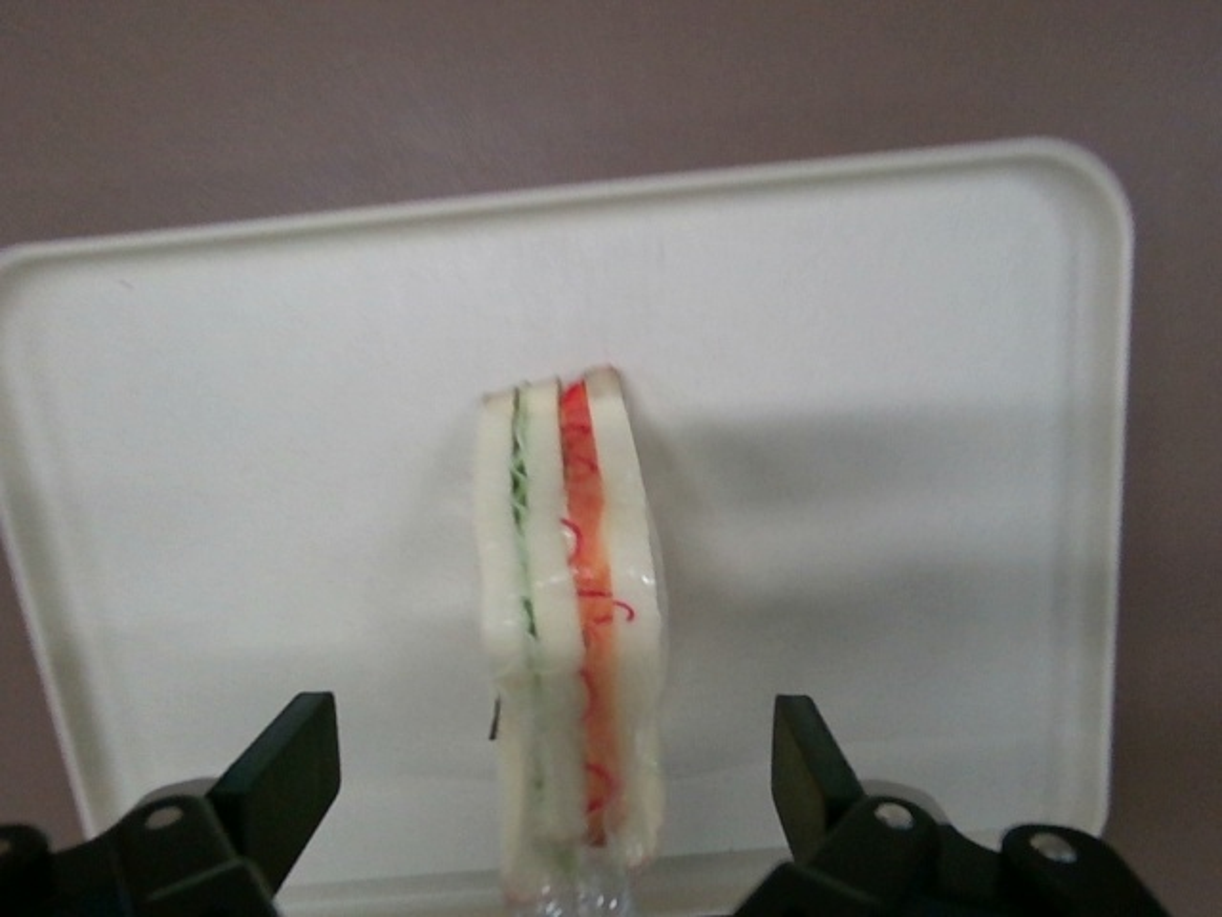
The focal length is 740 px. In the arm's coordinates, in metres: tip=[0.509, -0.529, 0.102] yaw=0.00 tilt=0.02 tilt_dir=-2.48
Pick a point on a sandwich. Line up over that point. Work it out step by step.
Sandwich: pixel (568, 629)
Spot straight below the gripper: (569, 657)
Gap right in the image ~ 0.000 m
Gap up in the image ~ 0.005 m
Image right, in the arm's axes = (cos(yaw), sin(yaw)) = (cos(0.00), sin(0.00)) = (1.000, 0.000)
Image up, in the arm's axes = (-sin(yaw), cos(yaw)) = (0.000, 1.000)
Move = gap right * image right + gap up * image up = 0.000 * (1.000, 0.000) + 0.005 * (0.000, 1.000) = (0.000, 0.005) m
New position = tip + move = (0.509, -0.529) + (0.000, 0.005) = (0.509, -0.524) m
Length of the move = sqrt(0.000**2 + 0.005**2) = 0.005 m
Lined up to begin with (within 0.02 m)? 0.005 < 0.02, so yes
